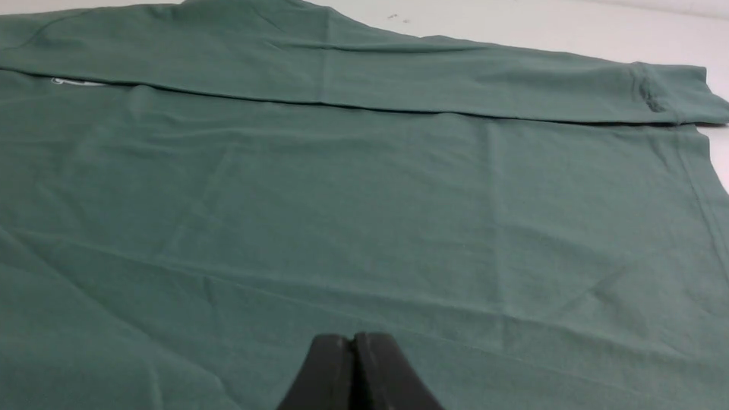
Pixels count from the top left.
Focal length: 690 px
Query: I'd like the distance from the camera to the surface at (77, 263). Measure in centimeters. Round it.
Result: 34 cm.
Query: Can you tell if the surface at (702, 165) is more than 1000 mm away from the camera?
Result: No.
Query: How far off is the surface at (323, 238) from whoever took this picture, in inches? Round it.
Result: 15 in.
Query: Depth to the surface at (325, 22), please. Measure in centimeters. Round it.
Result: 63 cm.
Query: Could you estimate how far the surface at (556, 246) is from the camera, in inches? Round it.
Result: 16 in.
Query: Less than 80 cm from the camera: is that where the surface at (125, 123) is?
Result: Yes.
